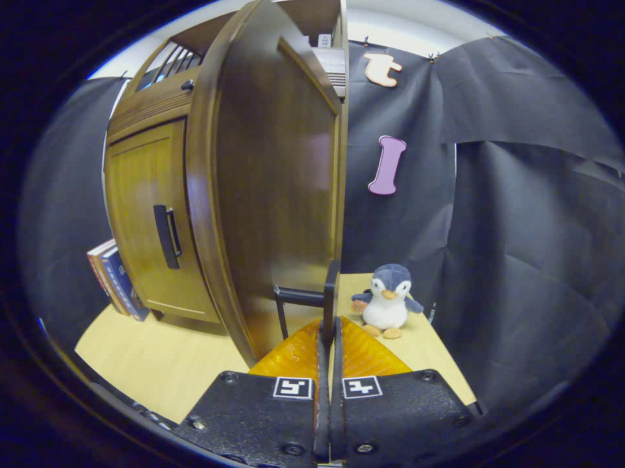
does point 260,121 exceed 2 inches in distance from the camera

Yes

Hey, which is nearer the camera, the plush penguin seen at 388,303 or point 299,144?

point 299,144

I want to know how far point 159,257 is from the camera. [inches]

15.0

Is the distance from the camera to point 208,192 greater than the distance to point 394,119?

No

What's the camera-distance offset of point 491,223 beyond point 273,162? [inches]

17.2

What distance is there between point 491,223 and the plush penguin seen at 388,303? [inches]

22.0

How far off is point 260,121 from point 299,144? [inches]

2.5

